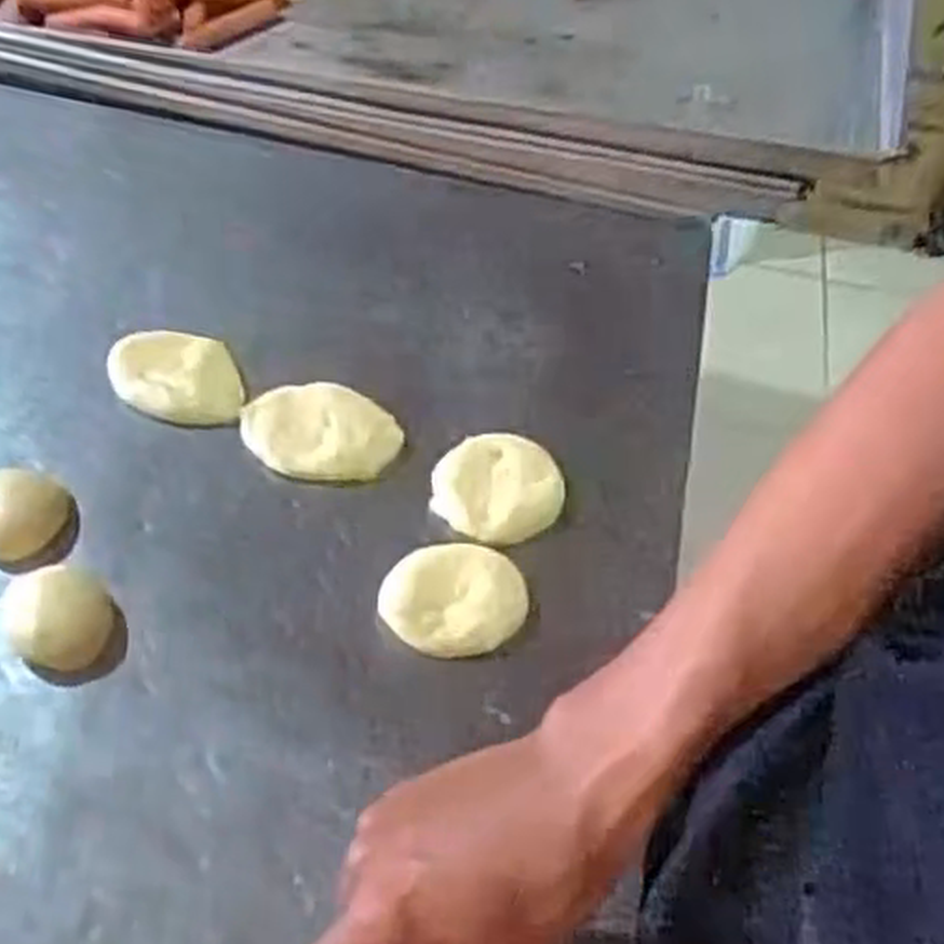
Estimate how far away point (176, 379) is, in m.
0.696
